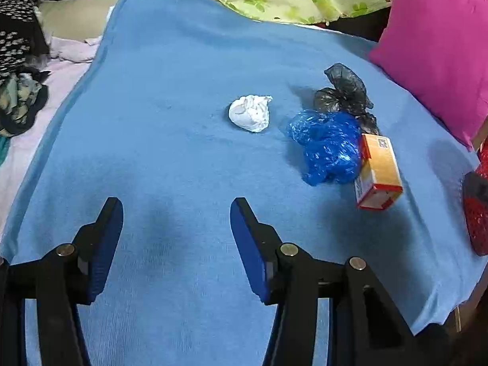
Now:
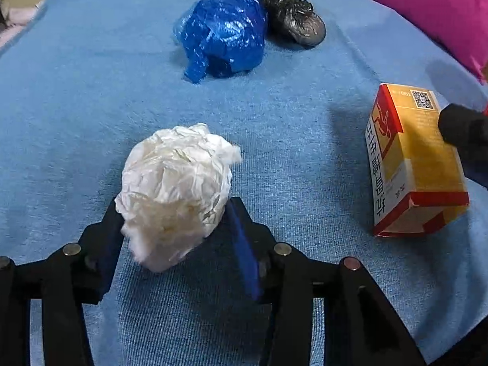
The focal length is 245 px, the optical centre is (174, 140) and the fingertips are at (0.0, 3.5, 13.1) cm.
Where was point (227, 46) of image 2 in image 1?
[346, 172]
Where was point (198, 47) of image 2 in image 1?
[323, 165]
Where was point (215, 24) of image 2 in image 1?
[341, 157]
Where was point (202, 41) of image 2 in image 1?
[329, 164]
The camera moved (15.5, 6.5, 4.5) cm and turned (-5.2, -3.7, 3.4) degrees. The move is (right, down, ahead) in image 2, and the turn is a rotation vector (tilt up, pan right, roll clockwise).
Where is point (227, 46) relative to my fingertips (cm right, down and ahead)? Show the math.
Same point in image 1: (346, 172)
Lens distortion: too large to triangulate
Estimated depth ≈ 15.8 cm
Right of the camera ≈ 3.7 cm
Down from the camera ≈ -6.5 cm
From the fingertips = (right, down, depth) − fingertips = (3.7, -6.5, 15.8) − (0.0, 3.5, 13.1) = (3.7, -10.0, 2.7) cm
Between the fingers? no
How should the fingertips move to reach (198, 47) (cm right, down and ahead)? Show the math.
Same point in image 1: (323, 165)
Lens distortion: too large to triangulate
Estimated depth ≈ 17.5 cm
Right of the camera ≈ 1.8 cm
Down from the camera ≈ -7.0 cm
From the fingertips = (right, down, depth) − fingertips = (1.8, -7.0, 17.5) − (0.0, 3.5, 13.1) = (1.8, -10.5, 4.4) cm
Between the fingers? no
